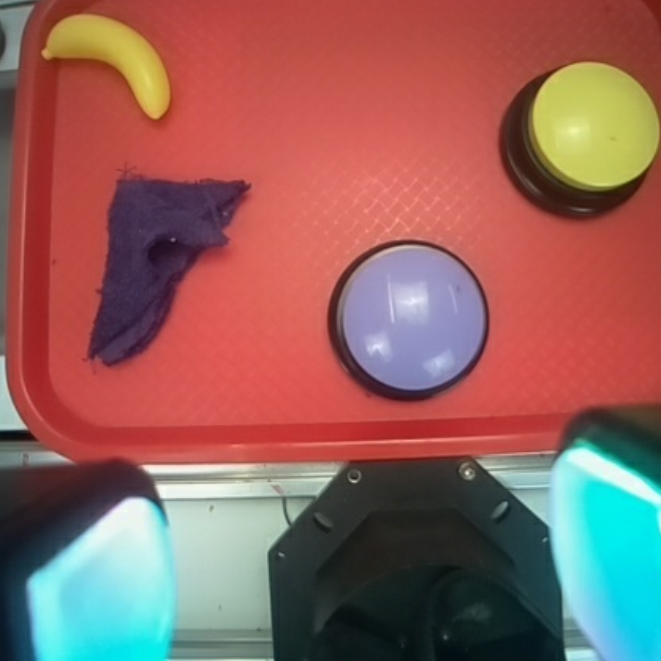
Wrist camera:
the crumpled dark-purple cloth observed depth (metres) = 0.287
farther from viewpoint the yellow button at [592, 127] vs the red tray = red tray
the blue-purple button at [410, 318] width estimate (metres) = 0.083
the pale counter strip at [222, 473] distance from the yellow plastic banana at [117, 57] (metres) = 0.243
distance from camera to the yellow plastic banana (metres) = 0.289
